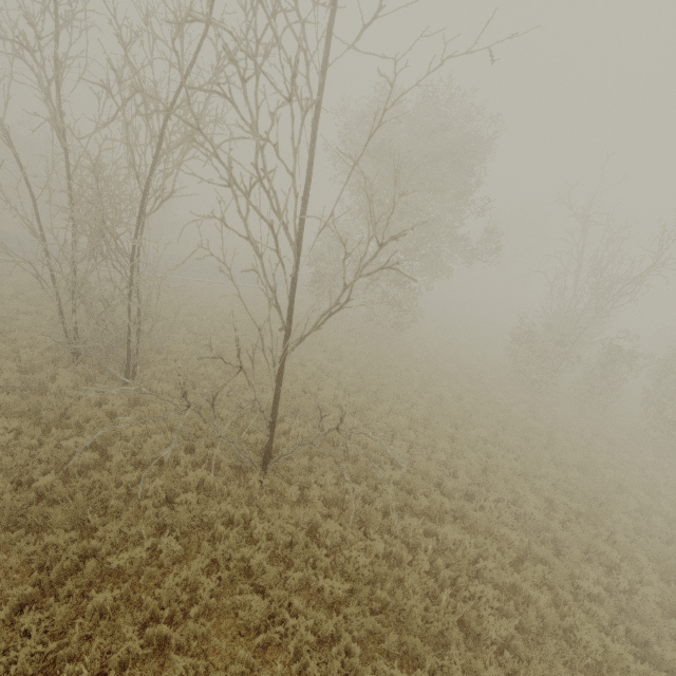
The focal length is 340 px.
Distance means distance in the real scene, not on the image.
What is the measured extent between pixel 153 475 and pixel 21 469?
2543 mm

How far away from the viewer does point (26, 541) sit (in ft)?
20.6

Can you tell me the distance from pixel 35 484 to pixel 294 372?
28.4ft

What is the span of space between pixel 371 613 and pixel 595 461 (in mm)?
11758

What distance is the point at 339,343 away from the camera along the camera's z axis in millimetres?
18172

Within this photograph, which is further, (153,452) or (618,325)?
(618,325)

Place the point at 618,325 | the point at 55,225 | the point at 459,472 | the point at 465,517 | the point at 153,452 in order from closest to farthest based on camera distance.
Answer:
the point at 153,452
the point at 465,517
the point at 459,472
the point at 55,225
the point at 618,325

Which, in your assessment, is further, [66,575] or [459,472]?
[459,472]

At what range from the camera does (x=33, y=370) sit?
421 inches

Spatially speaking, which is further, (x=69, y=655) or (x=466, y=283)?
(x=466, y=283)

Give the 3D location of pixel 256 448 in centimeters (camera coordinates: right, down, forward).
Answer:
(-239, 323, 988)

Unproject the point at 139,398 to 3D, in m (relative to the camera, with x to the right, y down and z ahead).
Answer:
(-6.25, 1.92, 10.67)

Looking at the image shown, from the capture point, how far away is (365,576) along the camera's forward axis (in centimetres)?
699

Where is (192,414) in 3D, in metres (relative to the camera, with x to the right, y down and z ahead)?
(-4.39, 2.32, 10.23)

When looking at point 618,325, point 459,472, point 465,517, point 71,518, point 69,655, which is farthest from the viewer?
point 618,325

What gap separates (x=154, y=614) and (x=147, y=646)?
2.12ft

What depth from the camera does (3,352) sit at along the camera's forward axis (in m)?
10.8

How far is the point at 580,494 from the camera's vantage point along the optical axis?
10625 millimetres

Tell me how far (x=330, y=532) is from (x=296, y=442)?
3001mm

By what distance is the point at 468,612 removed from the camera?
684 cm

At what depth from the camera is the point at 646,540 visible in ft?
33.2

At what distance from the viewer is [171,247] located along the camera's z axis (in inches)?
1216
